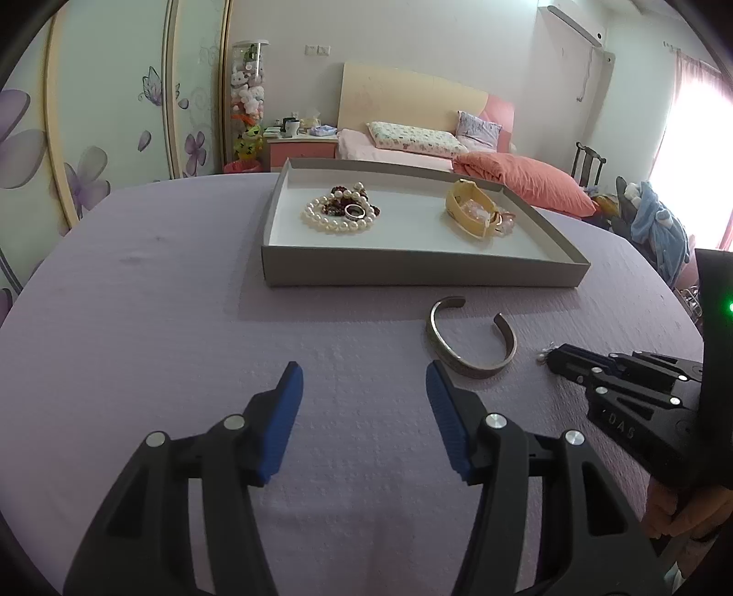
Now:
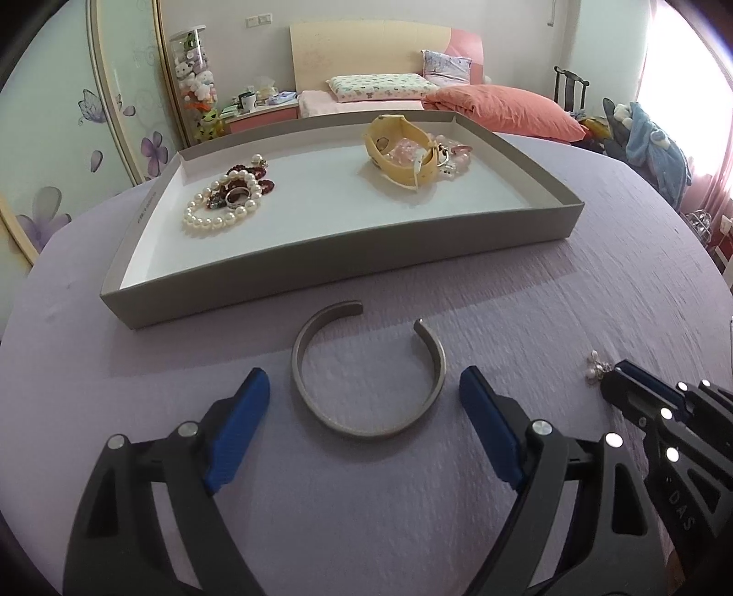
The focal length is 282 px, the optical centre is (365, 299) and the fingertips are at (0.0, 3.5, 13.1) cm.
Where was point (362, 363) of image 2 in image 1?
[467, 335]
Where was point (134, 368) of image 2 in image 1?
[276, 317]
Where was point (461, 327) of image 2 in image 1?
[517, 325]
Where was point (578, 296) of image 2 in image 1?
[583, 325]
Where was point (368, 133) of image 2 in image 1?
[451, 190]
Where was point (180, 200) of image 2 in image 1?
[291, 199]
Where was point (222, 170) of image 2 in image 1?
[325, 186]
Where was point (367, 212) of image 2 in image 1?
[454, 246]
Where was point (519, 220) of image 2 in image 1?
[550, 268]
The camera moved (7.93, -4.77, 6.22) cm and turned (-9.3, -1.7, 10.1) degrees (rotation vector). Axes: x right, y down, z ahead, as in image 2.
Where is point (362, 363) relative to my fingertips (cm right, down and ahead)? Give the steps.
Match in image 1: (467, 335)
Lens distortion: small
Corrected for the turn = (467, 335) rotated by (9.3, 1.7, -10.1) degrees = (477, 270)
Shift in x = 477 - 362 = 115 px
Pixels from centre = 477 - 365 = 112 px
Depth = (focal length × move right - pixels from centre × move ahead) / shift = (282 × 7.93 - 112 × 6.22) / 115 = (2236.26 - 696.64) / 115 = 1539.62 / 115 = 13.4 cm
Right of the camera = (x - centre x) × depth / focal length = (362 - 365) × 13.4 / 282 = -0.1 cm
Down from the camera = (y - centre y) × depth / focal length = (363 - 299) × 13.4 / 282 = 3.0 cm
Offset = (right, down, depth) - fingertips = (-0.1, 3.0, 13.4) - (0.0, 3.5, 13.1) = (-0.1, -0.5, 0.3) cm
Would closing now pinch that exact spot? yes
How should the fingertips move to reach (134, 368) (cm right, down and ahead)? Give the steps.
Match in image 1: (276, 317)
Lens distortion: too large to triangulate
Depth ≈ 11.8 cm
Right of the camera ≈ -13.3 cm
Down from the camera ≈ 4.0 cm
Offset = (right, down, depth) - fingertips = (-13.3, 4.0, 11.8) - (0.0, 3.5, 13.1) = (-13.3, 0.5, -1.3) cm
Would closing now pinch that exact spot? no
